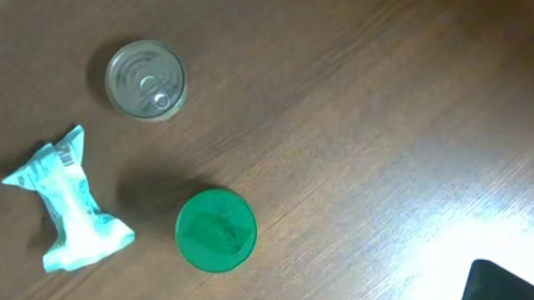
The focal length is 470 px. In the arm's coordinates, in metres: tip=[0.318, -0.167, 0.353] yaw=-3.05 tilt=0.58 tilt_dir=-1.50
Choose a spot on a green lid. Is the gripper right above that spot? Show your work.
Green lid: pixel (214, 227)
Where the gripper would land: (224, 211)
Offset right in the picture ≈ -0.008 m
Offset up in the picture ≈ -0.012 m
Picture right, in the arm's axes = (cos(yaw), sin(yaw)) = (cos(-3.05), sin(-3.05)) = (-0.996, -0.091)
Picture up, in the arm's axes = (-sin(yaw), cos(yaw)) = (0.091, -0.996)
Move = offset right × picture right + offset up × picture up = -0.008 × (-0.996, -0.091) + (-0.012) × (0.091, -0.996) = (0.007, 0.013) m
New position = tip + move = (0.318, -0.167) + (0.007, 0.013) = (0.325, -0.154) m
Length of the move = √(0.007² + 0.013²) = 0.015 m
Lined up (within 0.02 m)? 0.015 < 0.02, so yes
